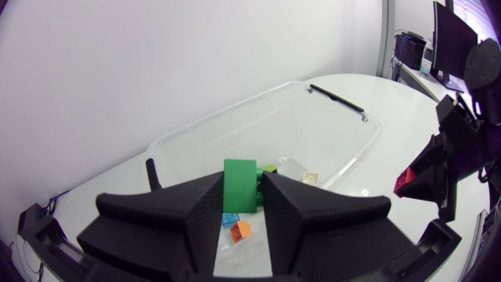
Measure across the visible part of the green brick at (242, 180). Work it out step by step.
Physical size ≈ 3.0 cm
Edges: (242, 212), (243, 159)
Size in the image = √((243 - 242)² + (212 - 159)²) = 53 px
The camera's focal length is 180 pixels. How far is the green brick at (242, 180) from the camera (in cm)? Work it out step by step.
Distance from the camera = focal length × physical size / size in the image = 180 × 3.0 / 53 = 10.2 cm
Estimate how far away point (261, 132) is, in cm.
31.6
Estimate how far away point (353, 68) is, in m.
0.91
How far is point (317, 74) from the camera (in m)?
0.76
